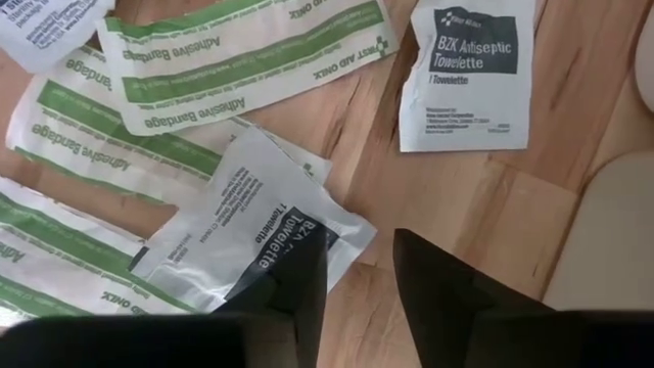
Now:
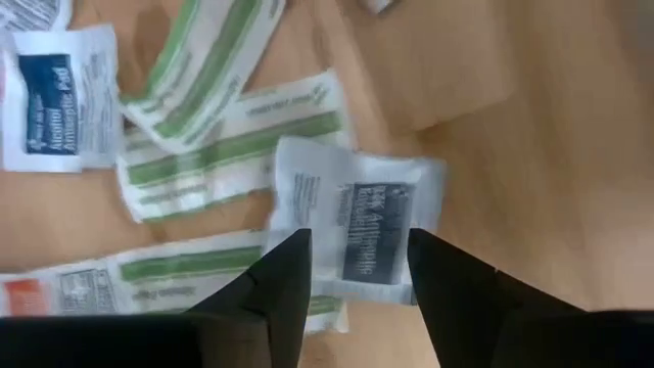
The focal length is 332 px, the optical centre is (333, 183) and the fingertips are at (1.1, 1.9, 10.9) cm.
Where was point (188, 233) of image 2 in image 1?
[66, 197]
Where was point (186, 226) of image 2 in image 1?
[70, 188]
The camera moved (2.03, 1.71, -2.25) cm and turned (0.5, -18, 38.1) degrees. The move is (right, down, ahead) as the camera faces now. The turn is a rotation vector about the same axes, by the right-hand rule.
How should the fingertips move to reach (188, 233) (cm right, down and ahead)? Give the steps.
In image 1: (66, 197)
Lens distortion: small
Without the rotation = (66, 197) rotated by (-0.5, 18, -38.1) degrees = (254, 304)
Parallax in y = 304 − 233 = 71 px
Pixels from centre = 304 − 183 = 121 px
Depth = (focal length × move down − pixels from centre × move ahead) ÷ parallax = (332 × 1.71 − 121 × (-2.25)) ÷ 71 = (567.72 − (-272.25)) ÷ 71 = 839.97 ÷ 71 = 11.8 cm
Right of the camera = (x − centre x) × depth ÷ focal length = (188 − 333) × 11.8 ÷ 332 = -5.2 cm
Down from the camera = (y − centre y) × depth ÷ focal length = (233 − 183) × 11.8 ÷ 332 = 1.8 cm
From the fingertips = (right, down, depth) − fingertips = (-5.2, 1.8, 11.8) − (1.1, 1.9, 10.9) = (-6.3, -0.1, 0.9) cm
Between the fingers? no
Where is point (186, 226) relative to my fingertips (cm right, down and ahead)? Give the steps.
In image 1: (70, 188)
Lens distortion: small
Without the rotation = (70, 188) rotated by (-0.5, 18, -38.1) degrees = (251, 296)
Parallax in y = 296 − 226 = 70 px
Pixels from centre = 296 − 183 = 113 px
Depth = (focal length × move down − pixels from centre × move ahead) ÷ parallax = (332 × 1.71 − 113 × (-2.25)) ÷ 70 = (567.72 − (-254.25)) ÷ 70 = 821.97 ÷ 70 = 11.7 cm
Right of the camera = (x − centre x) × depth ÷ focal length = (186 − 333) × 11.7 ÷ 332 = -5.2 cm
Down from the camera = (y − centre y) × depth ÷ focal length = (226 − 183) × 11.7 ÷ 332 = 1.5 cm
From the fingertips = (right, down, depth) − fingertips = (-5.2, 1.5, 11.7) − (1.1, 1.9, 10.9) = (-6.3, -0.4, 0.8) cm
Between the fingers? no
